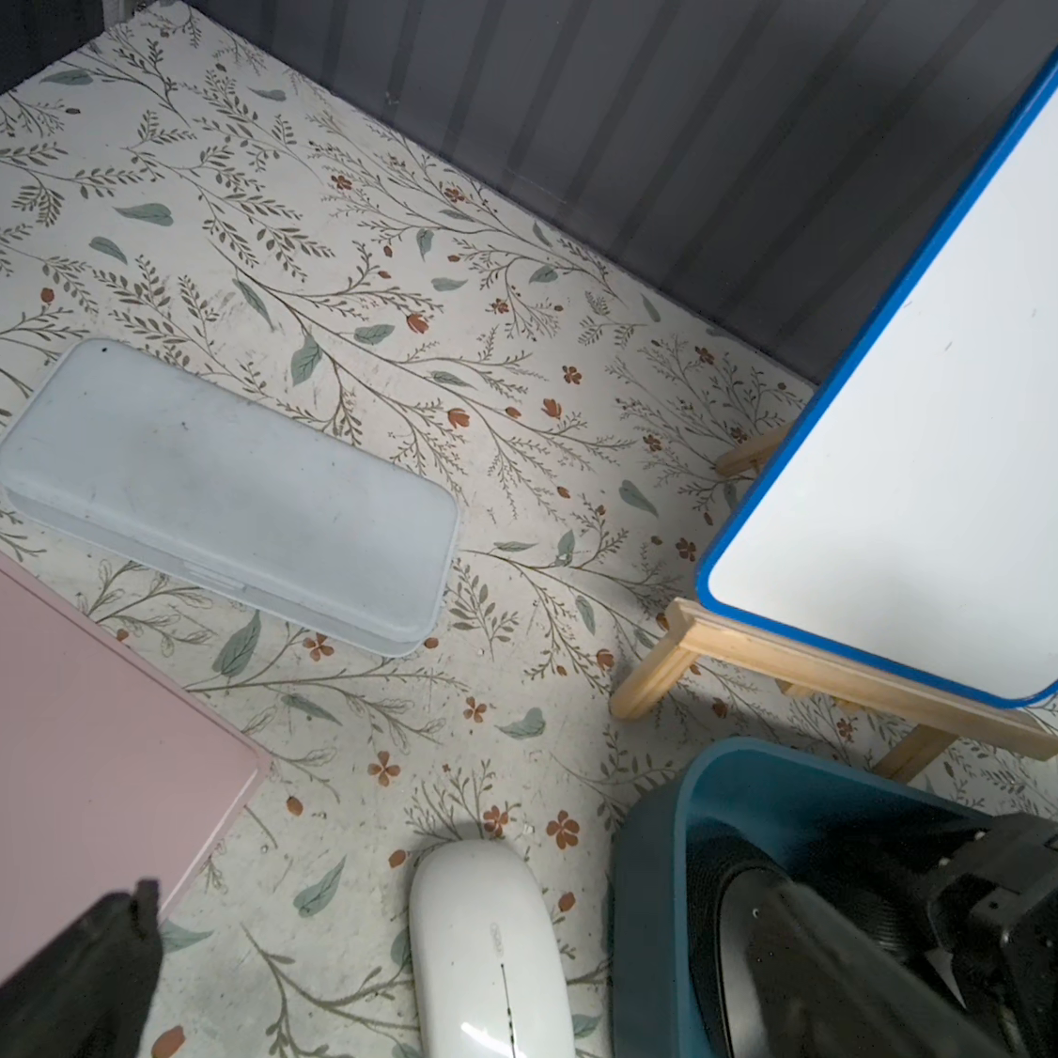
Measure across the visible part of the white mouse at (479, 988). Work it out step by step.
True size ≈ 5.8 cm
Opposite edges: (417, 996), (564, 978)
Apparent size = √((564 - 417)² + (996 - 978)²) = 148 px
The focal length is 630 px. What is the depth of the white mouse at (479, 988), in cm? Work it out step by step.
Distance from the camera = focal length · true size / apparent size = 630 · 5.8 / 148 = 24.7 cm
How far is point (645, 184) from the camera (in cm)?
52.4
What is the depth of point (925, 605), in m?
0.290
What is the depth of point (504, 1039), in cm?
23.4
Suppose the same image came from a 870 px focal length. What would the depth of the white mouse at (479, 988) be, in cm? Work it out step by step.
Distance from the camera = focal length · true size / apparent size = 870 · 5.8 / 148 = 34.1 cm
